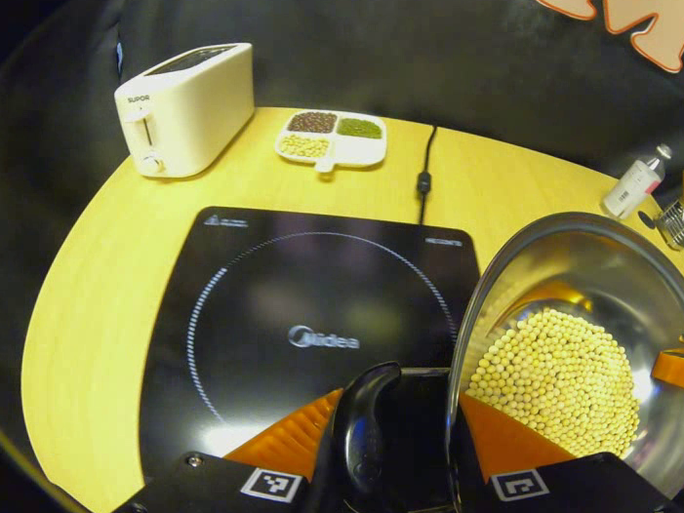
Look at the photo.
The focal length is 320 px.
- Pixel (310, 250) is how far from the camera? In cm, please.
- 25.4 cm.
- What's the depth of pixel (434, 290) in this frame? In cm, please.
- 23.8 cm.
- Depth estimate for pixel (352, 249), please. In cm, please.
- 25.8 cm.
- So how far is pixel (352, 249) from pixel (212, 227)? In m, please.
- 0.128 m.
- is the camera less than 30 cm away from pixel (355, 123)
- No.
